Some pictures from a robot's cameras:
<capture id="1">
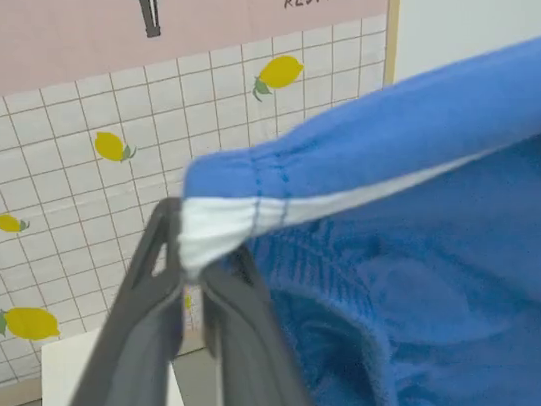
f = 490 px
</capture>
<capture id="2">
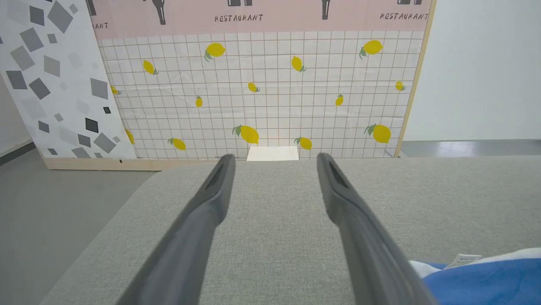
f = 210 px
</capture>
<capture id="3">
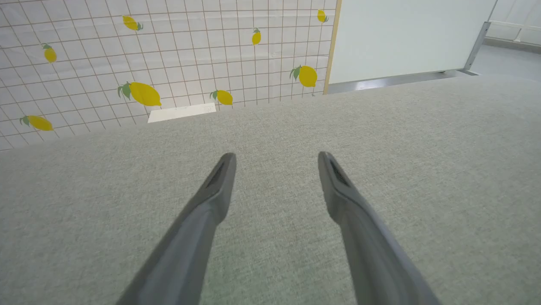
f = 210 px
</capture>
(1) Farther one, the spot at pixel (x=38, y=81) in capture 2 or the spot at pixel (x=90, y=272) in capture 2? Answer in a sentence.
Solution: Measured from the camera, the farther of the spot at pixel (x=38, y=81) in capture 2 and the spot at pixel (x=90, y=272) in capture 2 is the spot at pixel (x=38, y=81) in capture 2.
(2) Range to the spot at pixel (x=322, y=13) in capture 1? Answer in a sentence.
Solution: The z-distance from the camera to the spot at pixel (x=322, y=13) in capture 1 is 75.5 cm.
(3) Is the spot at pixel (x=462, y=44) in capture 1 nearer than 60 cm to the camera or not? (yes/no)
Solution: No.
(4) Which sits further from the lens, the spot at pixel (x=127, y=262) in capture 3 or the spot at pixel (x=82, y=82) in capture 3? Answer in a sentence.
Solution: Ranking the spot at pixel (x=82, y=82) in capture 3 and the spot at pixel (x=127, y=262) in capture 3 by depth, the farther comes out as the spot at pixel (x=82, y=82) in capture 3.
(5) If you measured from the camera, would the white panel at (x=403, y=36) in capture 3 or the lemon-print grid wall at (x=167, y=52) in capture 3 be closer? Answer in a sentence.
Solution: Comparing how far the white panel at (x=403, y=36) in capture 3 and the lemon-print grid wall at (x=167, y=52) in capture 3 are from the camera, the nearer is the lemon-print grid wall.
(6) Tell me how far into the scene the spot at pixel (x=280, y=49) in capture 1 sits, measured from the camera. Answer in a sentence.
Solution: From where the picture was taken, the spot at pixel (x=280, y=49) in capture 1 is about 75.4 cm away.
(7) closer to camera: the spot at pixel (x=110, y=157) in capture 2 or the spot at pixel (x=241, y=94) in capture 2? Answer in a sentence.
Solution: The spot at pixel (x=110, y=157) in capture 2 and the spot at pixel (x=241, y=94) in capture 2 differ in depth, and the closer of them is the spot at pixel (x=241, y=94) in capture 2.
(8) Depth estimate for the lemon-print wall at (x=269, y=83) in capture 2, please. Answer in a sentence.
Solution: The range from the camera to the lemon-print wall at (x=269, y=83) in capture 2 is 84.9 cm.
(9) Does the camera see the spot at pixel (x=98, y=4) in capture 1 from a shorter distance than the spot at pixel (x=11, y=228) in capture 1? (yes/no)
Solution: Yes.
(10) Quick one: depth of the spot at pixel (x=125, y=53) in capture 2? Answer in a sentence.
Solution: From where the picture was taken, the spot at pixel (x=125, y=53) in capture 2 is about 79.8 cm away.
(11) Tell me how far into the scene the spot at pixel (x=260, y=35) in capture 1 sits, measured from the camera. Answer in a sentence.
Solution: Judging by eye, the spot at pixel (x=260, y=35) in capture 1 is 72.9 cm from the camera.
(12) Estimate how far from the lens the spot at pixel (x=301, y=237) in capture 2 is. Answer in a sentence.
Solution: The estimated depth of the spot at pixel (x=301, y=237) in capture 2 from the camera is 27.6 cm.
